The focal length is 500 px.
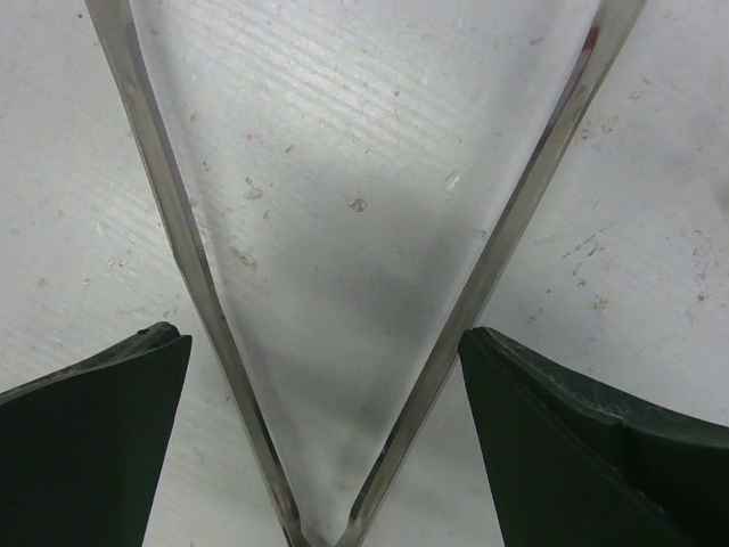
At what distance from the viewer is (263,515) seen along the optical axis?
0.639 feet

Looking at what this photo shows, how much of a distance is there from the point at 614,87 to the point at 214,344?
0.16 metres

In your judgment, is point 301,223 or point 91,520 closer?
point 91,520

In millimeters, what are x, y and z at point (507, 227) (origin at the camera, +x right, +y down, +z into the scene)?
(49, -16, 173)

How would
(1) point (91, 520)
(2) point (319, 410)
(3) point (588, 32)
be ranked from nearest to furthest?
(1) point (91, 520) < (3) point (588, 32) < (2) point (319, 410)

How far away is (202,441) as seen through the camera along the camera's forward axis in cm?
18.9

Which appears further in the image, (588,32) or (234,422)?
(234,422)

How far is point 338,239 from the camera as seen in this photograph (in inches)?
6.86

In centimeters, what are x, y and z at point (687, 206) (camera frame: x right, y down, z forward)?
(10.8, -2.2, 17.1)

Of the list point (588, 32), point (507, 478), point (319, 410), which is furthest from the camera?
point (319, 410)

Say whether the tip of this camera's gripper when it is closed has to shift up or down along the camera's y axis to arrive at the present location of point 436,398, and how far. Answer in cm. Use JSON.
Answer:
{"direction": "down", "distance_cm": 2.8}

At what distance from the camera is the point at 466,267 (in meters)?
0.18

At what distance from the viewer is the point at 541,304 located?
178 millimetres

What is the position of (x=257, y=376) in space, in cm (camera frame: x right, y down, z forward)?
(-4.0, 3.9, 18.4)

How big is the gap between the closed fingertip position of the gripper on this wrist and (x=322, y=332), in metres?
0.03

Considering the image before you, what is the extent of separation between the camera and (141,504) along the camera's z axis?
113mm

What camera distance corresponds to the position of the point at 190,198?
17.2 centimetres

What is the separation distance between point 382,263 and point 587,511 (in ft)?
0.35

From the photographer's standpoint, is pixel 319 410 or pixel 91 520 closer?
pixel 91 520

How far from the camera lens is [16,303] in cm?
18.0

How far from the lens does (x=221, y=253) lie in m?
0.18

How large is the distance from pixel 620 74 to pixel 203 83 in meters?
0.14

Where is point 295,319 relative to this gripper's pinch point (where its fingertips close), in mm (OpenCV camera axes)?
(-13, -1, 31)

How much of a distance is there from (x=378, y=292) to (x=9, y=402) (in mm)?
119

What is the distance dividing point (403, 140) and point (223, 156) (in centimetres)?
6.2

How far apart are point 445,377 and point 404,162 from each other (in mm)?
79

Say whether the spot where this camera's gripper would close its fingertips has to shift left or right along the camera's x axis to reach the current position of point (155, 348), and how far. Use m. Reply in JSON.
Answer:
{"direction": "left", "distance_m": 0.040}
